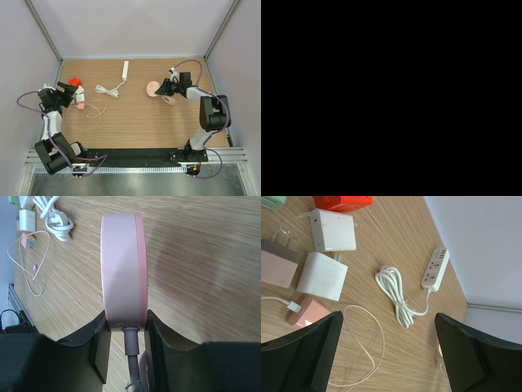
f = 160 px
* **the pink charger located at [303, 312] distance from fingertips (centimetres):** 12.2
